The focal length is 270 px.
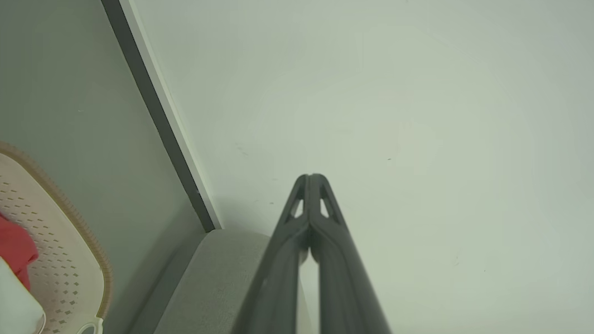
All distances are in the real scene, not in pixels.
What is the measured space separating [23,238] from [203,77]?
1.385 ft

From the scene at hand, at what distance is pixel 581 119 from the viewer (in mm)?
555

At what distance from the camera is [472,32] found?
20.15 inches

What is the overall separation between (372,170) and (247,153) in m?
0.332

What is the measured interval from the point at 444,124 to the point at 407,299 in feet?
1.956

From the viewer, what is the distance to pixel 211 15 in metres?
0.538

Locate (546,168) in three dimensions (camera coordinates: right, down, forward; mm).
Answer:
(627, 2, 630)

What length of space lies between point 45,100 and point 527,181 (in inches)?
41.48

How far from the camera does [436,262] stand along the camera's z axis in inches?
32.14

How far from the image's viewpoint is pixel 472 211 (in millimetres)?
737

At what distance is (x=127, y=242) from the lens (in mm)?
620

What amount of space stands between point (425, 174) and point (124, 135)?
74.8 centimetres

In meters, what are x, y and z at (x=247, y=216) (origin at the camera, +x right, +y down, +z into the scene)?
(-0.148, 0.152, 0.829)

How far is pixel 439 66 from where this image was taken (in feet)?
1.824

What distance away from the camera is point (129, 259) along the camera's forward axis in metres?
0.623

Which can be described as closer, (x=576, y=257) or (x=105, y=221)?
(x=105, y=221)

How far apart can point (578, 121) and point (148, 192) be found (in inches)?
40.97

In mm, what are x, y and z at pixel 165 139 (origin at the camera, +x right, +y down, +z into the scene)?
(-332, -70, 697)

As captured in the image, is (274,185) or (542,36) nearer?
(542,36)

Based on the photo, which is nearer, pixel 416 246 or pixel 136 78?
pixel 136 78

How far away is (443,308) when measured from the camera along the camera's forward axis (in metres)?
0.879
